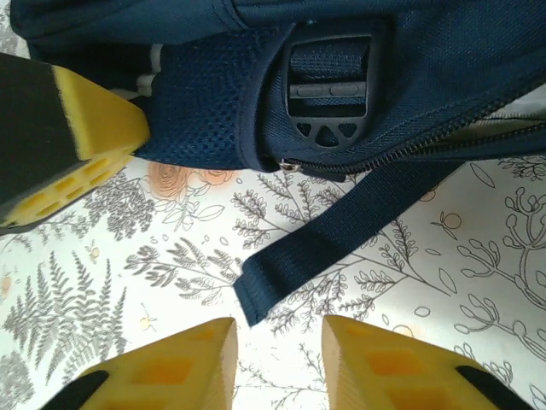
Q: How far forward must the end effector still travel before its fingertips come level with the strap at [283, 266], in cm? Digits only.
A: 6.4
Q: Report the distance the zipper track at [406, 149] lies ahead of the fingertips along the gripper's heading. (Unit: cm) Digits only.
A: 3.1
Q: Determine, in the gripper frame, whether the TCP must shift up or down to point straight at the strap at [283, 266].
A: down
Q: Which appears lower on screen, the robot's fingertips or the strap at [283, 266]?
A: the robot's fingertips
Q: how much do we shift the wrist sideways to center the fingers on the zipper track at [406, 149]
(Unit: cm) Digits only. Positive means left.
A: -4.0
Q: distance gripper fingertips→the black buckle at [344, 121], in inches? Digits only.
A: 2.6
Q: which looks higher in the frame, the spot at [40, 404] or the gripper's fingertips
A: the gripper's fingertips
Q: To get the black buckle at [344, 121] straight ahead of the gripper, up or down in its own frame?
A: up
